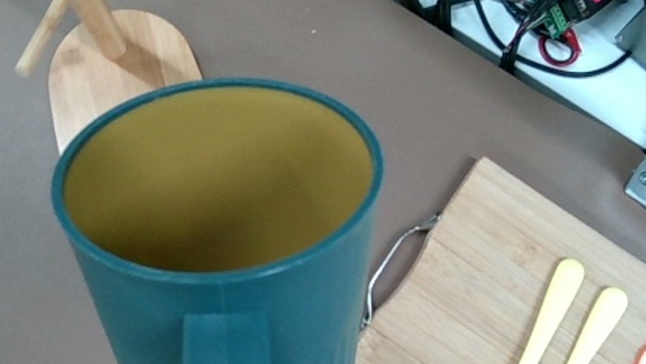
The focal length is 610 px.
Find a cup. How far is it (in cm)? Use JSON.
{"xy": [216, 199], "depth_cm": 19.2}
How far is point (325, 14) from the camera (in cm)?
54.9
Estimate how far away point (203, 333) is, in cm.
12.5
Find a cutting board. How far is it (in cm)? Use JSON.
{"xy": [451, 331], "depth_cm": 48.5}
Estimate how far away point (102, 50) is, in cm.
51.9
